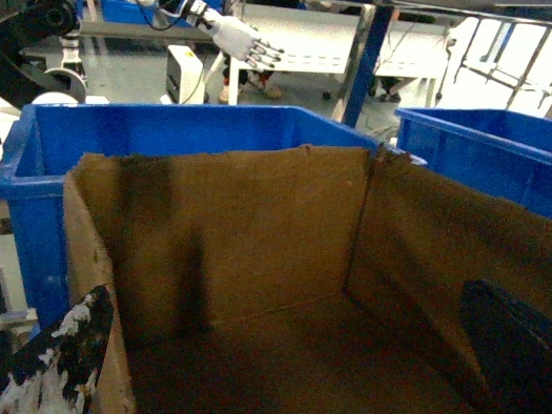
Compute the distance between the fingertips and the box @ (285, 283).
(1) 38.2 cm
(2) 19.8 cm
1
